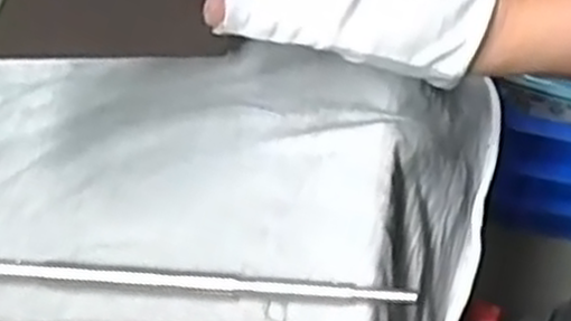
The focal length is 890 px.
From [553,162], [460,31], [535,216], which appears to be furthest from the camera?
[535,216]

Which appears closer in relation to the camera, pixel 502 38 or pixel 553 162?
pixel 502 38

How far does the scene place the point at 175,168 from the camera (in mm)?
370

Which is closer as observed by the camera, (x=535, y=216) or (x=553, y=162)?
(x=553, y=162)

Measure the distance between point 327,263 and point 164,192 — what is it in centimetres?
7.2

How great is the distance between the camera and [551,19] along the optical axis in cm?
35.5

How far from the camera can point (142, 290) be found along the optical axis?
1.159 ft

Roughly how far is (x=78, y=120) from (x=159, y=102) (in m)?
0.034

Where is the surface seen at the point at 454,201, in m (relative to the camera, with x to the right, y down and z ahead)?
(0.081, 0.020, 0.424)

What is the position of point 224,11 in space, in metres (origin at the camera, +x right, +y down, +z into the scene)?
(-0.022, -0.054, 0.324)

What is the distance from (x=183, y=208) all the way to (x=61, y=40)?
0.084 m

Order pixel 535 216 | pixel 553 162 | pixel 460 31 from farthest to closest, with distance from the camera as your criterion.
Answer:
pixel 535 216 > pixel 553 162 > pixel 460 31

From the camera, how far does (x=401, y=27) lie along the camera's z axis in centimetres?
33.5

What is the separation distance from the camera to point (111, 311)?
353mm

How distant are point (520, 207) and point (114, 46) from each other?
0.754m

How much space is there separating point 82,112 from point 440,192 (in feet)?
0.537

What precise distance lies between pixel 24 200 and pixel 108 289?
0.170ft

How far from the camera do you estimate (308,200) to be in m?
0.364

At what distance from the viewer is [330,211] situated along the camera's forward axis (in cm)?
36.1

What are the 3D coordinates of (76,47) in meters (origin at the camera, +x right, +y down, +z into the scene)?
(-0.074, -0.041, 0.330)

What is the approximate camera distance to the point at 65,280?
358mm

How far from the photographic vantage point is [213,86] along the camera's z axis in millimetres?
383
